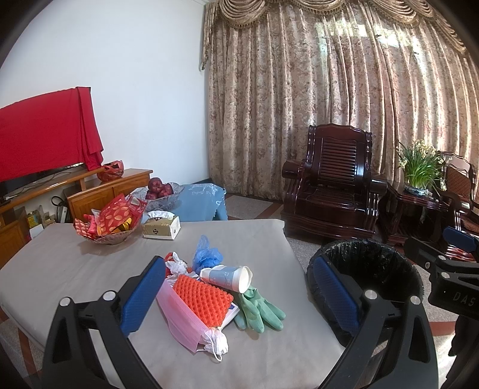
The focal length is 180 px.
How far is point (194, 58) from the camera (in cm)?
202.0
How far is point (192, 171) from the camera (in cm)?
256.4
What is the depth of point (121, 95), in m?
1.37
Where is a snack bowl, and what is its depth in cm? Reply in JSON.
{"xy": [107, 223], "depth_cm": 48.9}
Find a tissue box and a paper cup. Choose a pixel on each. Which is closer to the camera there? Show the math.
Tissue box: at (161, 227), depth ≈ 56.6 cm
Paper cup: at (227, 276), depth ≈ 30.0 cm
Compare the depths: 30.0 < 56.6
Closer to the camera: paper cup
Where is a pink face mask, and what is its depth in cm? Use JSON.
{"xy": [182, 323], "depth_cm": 24.1}
